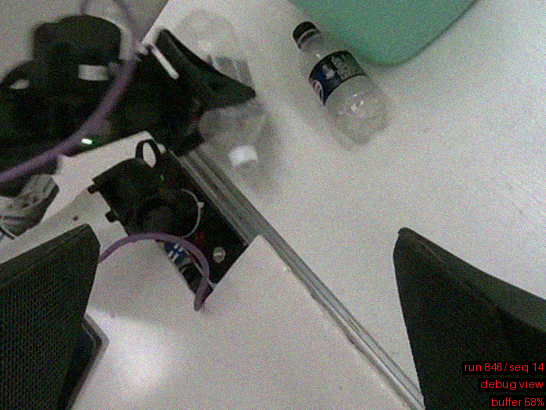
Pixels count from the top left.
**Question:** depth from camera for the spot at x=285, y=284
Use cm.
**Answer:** about 59.5 centimeters

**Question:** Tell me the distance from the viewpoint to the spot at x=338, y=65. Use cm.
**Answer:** about 53.3 centimeters

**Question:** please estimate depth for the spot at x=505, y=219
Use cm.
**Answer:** about 48.4 centimeters

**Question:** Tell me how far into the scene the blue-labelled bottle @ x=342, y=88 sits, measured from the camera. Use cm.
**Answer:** about 52.6 centimeters

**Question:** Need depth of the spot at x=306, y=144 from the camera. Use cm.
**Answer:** about 60.5 centimeters

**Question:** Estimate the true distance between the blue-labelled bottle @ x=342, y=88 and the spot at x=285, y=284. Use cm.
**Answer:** about 23.4 centimeters

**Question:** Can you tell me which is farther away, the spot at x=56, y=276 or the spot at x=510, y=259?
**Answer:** the spot at x=510, y=259

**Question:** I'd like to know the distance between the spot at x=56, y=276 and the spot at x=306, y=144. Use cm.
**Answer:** about 50.1 centimeters

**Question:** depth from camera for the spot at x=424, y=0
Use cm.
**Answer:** about 44.9 centimeters

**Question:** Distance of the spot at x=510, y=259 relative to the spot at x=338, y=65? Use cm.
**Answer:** about 26.0 centimeters

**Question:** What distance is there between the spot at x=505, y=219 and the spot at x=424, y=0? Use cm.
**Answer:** about 22.1 centimeters

